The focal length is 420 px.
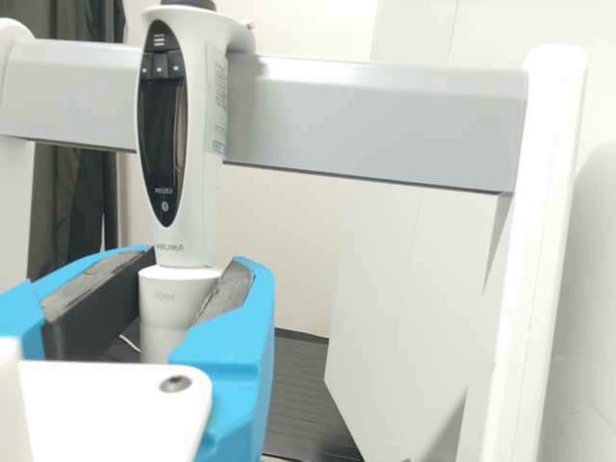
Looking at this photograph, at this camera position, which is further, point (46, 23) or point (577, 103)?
point (46, 23)

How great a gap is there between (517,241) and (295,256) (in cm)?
86.2

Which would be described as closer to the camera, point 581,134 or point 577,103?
point 577,103

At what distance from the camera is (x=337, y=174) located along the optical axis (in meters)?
0.189

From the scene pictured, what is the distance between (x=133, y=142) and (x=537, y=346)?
20.0cm

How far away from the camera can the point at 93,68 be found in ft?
0.683

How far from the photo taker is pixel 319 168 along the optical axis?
0.622 feet

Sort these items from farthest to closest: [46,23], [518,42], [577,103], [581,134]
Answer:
1. [46,23]
2. [518,42]
3. [581,134]
4. [577,103]

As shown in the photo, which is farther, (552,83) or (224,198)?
(224,198)

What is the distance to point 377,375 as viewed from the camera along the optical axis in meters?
0.387

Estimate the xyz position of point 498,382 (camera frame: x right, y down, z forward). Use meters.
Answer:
(0.074, 0.060, 0.168)

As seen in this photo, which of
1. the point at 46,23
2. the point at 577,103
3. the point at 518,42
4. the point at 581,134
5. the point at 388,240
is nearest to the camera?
the point at 577,103

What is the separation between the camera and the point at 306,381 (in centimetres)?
59.9

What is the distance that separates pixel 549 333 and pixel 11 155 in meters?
0.273

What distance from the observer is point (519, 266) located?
0.167 metres

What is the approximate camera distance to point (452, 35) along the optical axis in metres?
0.305

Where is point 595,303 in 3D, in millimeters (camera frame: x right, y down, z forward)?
(133, 34, 199)

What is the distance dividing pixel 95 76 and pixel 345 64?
0.402 feet

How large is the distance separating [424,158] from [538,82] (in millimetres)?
51

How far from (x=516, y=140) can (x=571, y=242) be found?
0.074m

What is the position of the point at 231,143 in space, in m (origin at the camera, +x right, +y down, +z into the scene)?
(-0.038, -0.041, 0.197)

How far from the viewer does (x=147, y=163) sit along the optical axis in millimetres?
120

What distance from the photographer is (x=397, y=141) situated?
0.595 ft
